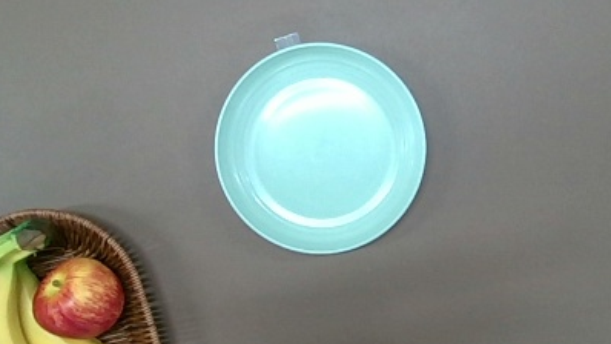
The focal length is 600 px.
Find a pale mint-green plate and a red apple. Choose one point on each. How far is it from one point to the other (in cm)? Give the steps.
Pale mint-green plate: at (320, 131), depth ≈ 57.4 cm
Red apple: at (77, 304), depth ≈ 53.1 cm
Difference across the image ≈ 26.8 cm
Depth difference = 57.4 − 53.1 = 4.3 cm
Total distance = √(difference across the image² + depth difference²) = √(26.8² + 4.3²) = 27.1 cm
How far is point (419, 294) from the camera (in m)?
0.58
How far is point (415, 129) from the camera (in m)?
0.56
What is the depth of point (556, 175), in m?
0.57
